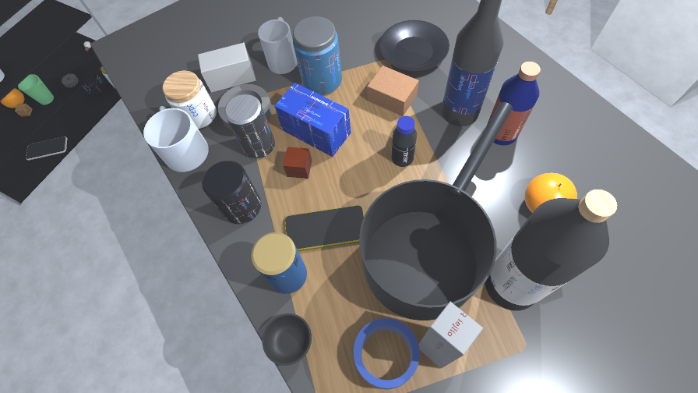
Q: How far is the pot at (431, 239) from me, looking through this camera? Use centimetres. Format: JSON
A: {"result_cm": 73.7}
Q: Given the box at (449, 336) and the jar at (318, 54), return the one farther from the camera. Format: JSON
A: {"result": "jar"}
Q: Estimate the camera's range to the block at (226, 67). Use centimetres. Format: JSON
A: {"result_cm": 87.3}
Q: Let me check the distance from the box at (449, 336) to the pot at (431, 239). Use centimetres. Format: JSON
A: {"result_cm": 26.6}
